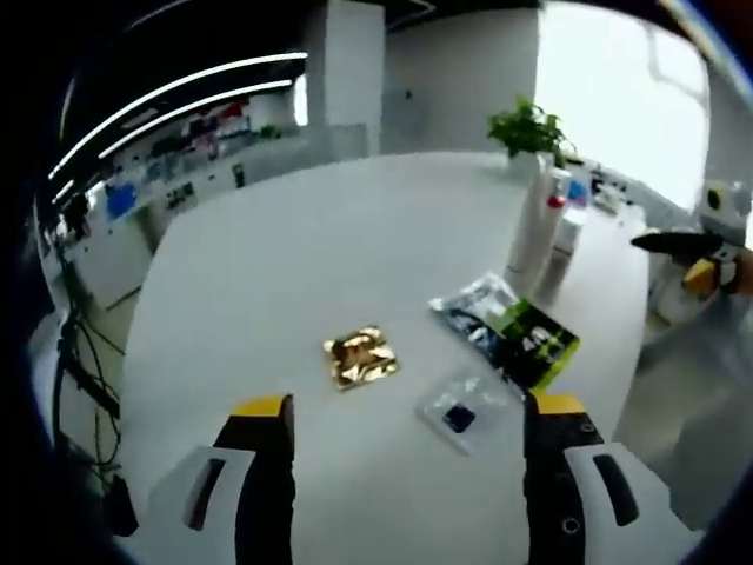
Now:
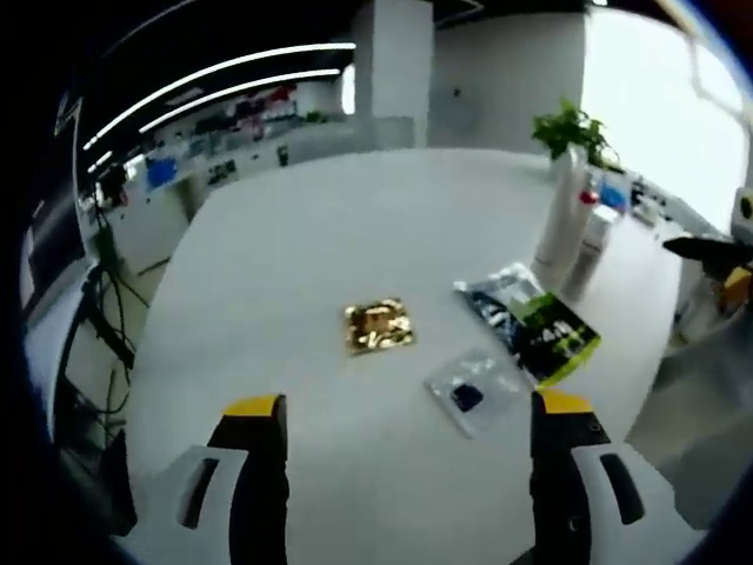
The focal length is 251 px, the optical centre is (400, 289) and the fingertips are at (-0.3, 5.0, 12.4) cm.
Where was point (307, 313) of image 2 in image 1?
[287, 351]
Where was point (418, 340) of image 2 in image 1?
[402, 367]
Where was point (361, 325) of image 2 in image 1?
[343, 358]
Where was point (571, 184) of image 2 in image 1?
[539, 189]
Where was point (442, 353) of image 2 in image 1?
[428, 377]
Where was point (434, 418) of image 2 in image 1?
[428, 442]
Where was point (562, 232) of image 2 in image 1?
[533, 238]
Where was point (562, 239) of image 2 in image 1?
[533, 245]
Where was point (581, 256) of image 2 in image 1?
[553, 261]
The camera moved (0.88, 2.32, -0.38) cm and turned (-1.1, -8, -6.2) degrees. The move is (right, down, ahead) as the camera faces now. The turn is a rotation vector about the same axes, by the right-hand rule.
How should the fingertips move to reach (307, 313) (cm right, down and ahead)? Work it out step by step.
In image 1: (287, 351)
Lens distortion: too large to triangulate
Depth ~ 26.0 cm
Right of the camera ~ -10.2 cm
Down from the camera ~ 2.6 cm
Offset = (right, down, depth) - fingertips = (-10.2, 2.6, 26.0) - (-0.3, 5.0, 12.4) = (-9.9, -2.4, 13.6) cm
If I closed now, would that point be between the fingertips? no
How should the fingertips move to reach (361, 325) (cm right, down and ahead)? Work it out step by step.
In image 1: (343, 358)
Lens distortion: too large to triangulate
Depth ~ 24.9 cm
Right of the camera = (x - centre x) * depth / focal length = (361 - 400) * 24.9 / 251 = -3.9 cm
Down from the camera = (y - centre y) * depth / focal length = (325 - 289) * 24.9 / 251 = 3.6 cm
Offset = (right, down, depth) - fingertips = (-3.9, 3.6, 24.9) - (-0.3, 5.0, 12.4) = (-3.6, -1.4, 12.5) cm
If I closed now, would that point be between the fingertips? no
